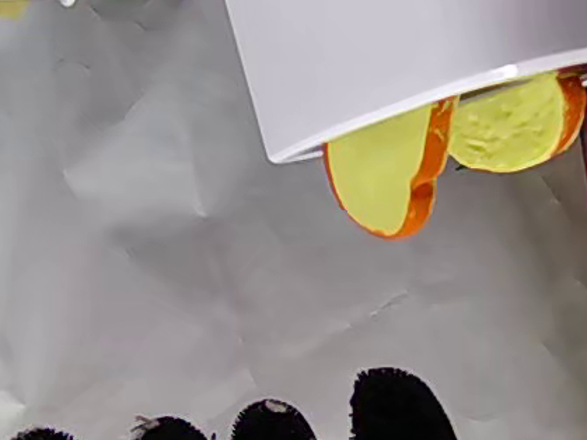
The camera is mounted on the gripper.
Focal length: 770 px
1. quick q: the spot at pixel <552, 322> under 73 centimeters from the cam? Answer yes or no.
no
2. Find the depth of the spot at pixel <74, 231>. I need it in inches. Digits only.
35.6
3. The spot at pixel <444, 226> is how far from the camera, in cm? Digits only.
104.9
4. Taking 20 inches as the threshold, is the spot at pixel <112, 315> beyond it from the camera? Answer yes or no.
yes
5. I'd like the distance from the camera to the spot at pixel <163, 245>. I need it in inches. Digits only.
37.0
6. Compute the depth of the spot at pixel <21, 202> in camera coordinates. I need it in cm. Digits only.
86.5
